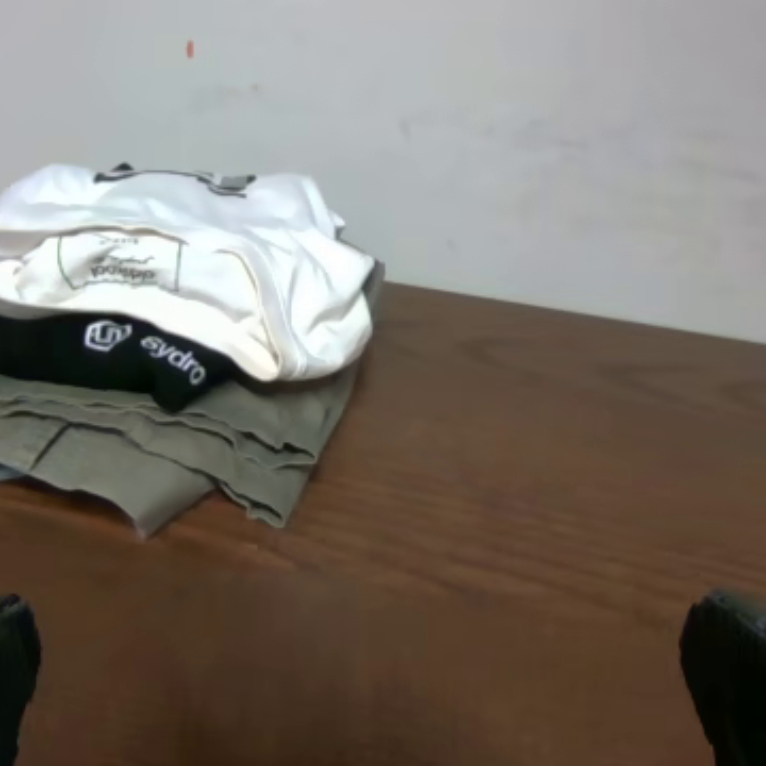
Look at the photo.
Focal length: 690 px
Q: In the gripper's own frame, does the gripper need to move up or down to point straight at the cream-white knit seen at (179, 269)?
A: Down
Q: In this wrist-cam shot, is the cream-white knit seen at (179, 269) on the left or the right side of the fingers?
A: Left
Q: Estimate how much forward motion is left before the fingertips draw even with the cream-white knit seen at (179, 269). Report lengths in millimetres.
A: 262 mm
